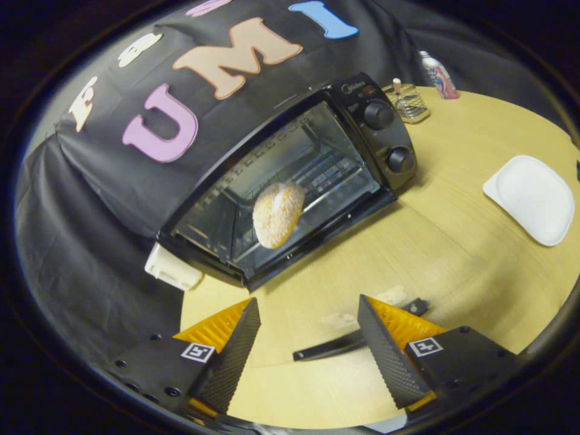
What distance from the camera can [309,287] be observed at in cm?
25.2

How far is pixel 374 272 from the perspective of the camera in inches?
8.21

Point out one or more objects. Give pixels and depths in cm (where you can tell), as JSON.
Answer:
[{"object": "white plate", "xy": [531, 199]}, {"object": "bottle", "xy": [438, 75]}, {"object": "black toaster oven", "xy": [304, 175]}, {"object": "white block", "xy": [171, 269], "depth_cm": 46.0}, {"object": "small glass jar", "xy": [410, 103]}, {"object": "round wooden table", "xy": [461, 254], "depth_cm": 14.9}]

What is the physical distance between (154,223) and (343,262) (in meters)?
0.85

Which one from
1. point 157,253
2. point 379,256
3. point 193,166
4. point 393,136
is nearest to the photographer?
point 393,136

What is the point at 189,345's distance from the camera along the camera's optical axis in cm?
6.3

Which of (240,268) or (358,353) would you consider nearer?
(358,353)

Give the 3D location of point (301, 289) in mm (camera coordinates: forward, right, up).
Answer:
(259, 15, -115)

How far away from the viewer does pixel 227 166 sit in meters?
0.20

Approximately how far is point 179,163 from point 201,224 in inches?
19.93

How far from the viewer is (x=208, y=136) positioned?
1.911ft

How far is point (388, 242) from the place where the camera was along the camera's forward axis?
0.734 feet

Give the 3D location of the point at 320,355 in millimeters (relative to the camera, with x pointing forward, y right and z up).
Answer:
(158, 28, -166)

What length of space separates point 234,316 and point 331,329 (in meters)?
0.14

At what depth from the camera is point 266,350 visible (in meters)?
0.22

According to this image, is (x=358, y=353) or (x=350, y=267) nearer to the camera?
(x=358, y=353)

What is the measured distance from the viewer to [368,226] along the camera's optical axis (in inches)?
10.18

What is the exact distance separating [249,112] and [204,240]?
1.708 ft
